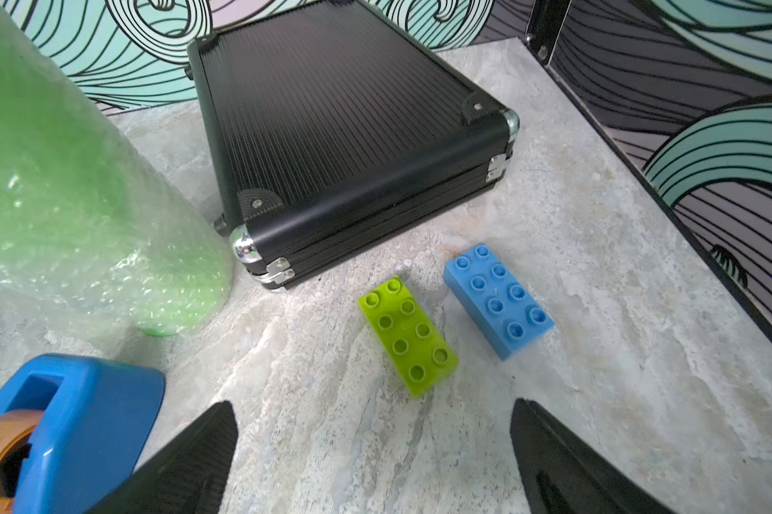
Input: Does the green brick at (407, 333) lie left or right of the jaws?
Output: right
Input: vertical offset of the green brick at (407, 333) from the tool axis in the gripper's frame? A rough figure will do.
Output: down by 0.03 m
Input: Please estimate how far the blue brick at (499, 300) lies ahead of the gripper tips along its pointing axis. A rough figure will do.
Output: about 0.09 m
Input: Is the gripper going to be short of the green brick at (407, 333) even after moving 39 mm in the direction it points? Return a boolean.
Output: true
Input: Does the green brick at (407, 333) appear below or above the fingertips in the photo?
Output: above
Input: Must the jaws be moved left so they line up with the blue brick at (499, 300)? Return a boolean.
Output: false
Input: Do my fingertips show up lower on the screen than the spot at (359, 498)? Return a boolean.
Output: false
